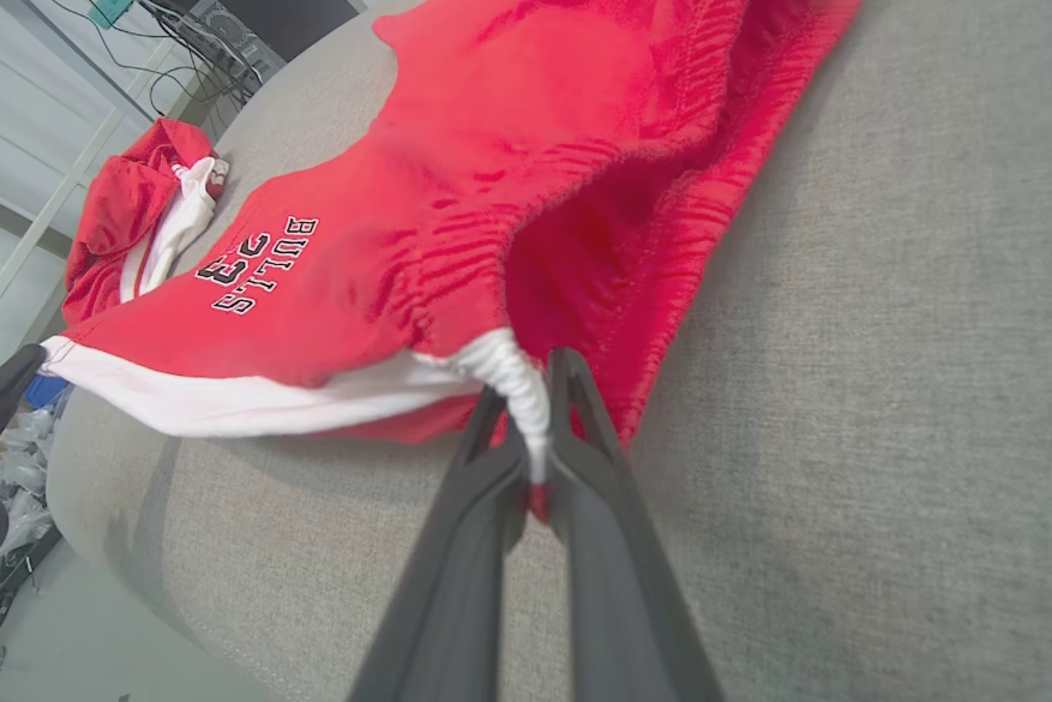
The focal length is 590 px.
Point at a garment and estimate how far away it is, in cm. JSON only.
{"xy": [155, 190], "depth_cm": 42.8}
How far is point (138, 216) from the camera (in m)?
0.423
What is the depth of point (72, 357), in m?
0.261
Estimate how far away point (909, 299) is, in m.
0.125
